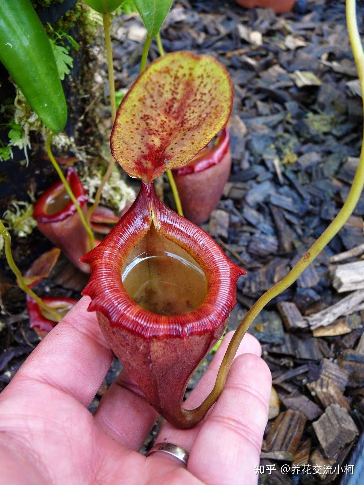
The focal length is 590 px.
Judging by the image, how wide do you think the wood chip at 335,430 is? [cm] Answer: 2.5cm
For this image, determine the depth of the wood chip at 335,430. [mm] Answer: 328mm
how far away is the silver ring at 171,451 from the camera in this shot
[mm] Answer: 286mm
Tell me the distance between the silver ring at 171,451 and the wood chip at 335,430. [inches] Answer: 3.9in
